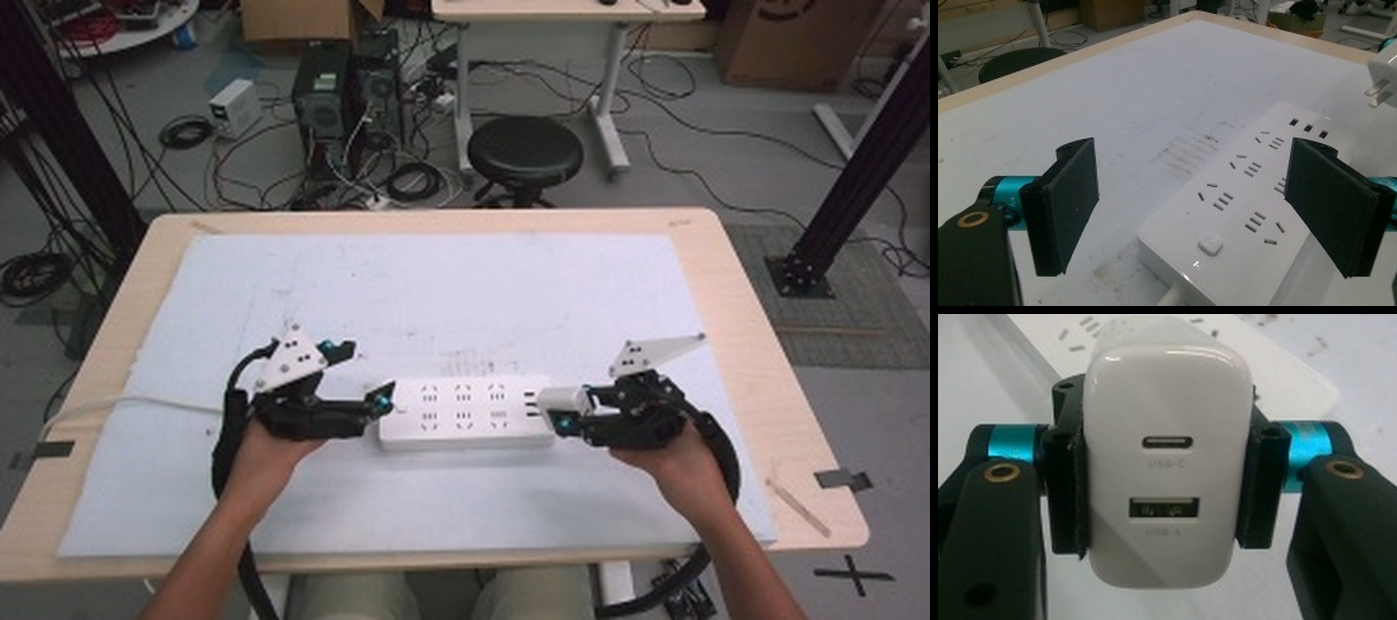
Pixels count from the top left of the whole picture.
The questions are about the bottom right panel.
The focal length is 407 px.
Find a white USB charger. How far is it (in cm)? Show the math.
Location: (1164, 454)
Opposite edges: (1088, 452), (1245, 452)
Span in pixels = 1245 − 1088 = 157 px
Actual span ≈ 3.2 cm
Distance from the camera = focal length × actual span ÷ span in pixels = 407 × 3.2 ÷ 157 = 8.3 cm
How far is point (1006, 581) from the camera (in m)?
0.05
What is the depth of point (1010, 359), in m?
0.25
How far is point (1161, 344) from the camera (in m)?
0.08
